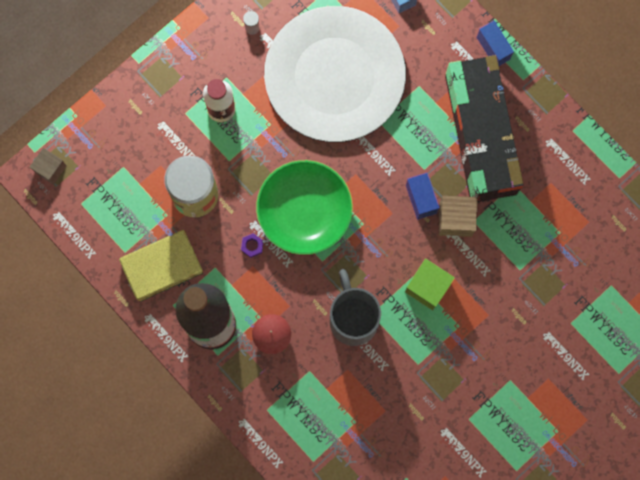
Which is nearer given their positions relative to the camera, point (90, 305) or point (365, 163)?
point (365, 163)

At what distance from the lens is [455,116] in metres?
2.096

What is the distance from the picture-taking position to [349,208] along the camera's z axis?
2.060 m

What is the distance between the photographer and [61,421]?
289.6 centimetres

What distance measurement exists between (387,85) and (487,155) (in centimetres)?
20.7

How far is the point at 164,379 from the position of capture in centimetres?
291.4

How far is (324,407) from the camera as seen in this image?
2.038m

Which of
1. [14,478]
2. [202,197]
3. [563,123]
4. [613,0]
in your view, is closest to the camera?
[202,197]

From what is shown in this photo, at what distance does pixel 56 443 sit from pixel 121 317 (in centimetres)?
92.4

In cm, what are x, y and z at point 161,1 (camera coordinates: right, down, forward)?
(-36.7, -55.2, 307.4)

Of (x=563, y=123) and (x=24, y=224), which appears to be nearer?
(x=563, y=123)

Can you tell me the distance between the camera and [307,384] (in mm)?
2044

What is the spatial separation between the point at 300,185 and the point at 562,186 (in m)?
0.415

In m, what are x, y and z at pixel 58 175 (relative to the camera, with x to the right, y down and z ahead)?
(-0.413, -0.102, 2.096)

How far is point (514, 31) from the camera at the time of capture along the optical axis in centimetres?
306.4

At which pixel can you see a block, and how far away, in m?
[422,196], 2.051 m

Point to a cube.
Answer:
(429, 284)

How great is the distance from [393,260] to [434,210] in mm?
102

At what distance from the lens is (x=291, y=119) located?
210.4cm
